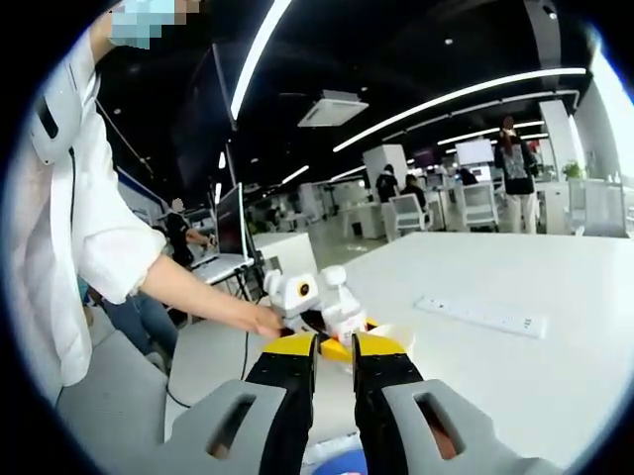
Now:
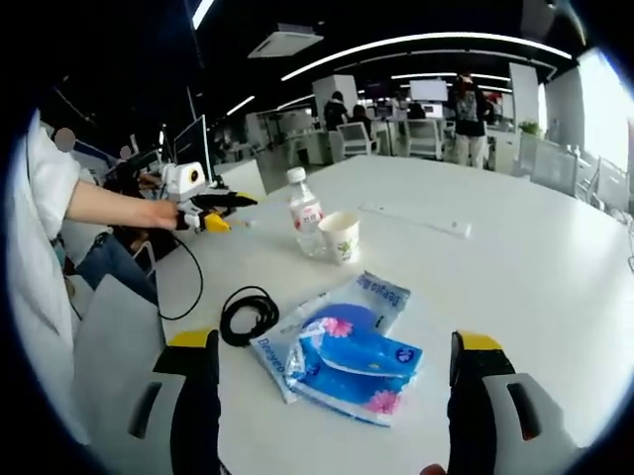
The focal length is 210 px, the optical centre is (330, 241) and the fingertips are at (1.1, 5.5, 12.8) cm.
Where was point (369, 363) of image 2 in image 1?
out of view
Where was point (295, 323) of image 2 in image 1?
[309, 461]
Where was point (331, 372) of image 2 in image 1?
out of view
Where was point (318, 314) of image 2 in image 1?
[340, 458]
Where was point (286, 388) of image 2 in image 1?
out of view
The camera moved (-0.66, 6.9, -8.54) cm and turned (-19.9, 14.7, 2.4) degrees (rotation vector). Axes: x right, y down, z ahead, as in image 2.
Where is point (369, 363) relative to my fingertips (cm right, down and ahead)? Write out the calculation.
Same point in image 1: out of view, so can't triangulate
Depth by eye ≈ 20.1 cm
Right of the camera ≈ 4.3 cm
Down from the camera ≈ 13.5 cm
Offset = (right, down, depth) - fingertips = (4.3, 13.5, 20.1) - (1.1, 5.5, 12.8) = (3.2, 8.0, 7.3) cm
Would the fingertips close on that exact spot? no
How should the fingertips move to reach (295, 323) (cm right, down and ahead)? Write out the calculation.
Same point in image 1: (309, 461)
Lens distortion: too large to triangulate
Depth by eye ≈ 28.1 cm
Right of the camera ≈ -5.0 cm
Down from the camera ≈ 11.7 cm
Offset = (right, down, depth) - fingertips = (-5.0, 11.7, 28.1) - (1.1, 5.5, 12.8) = (-6.1, 6.2, 15.3) cm
Would the fingertips close on that exact spot? no
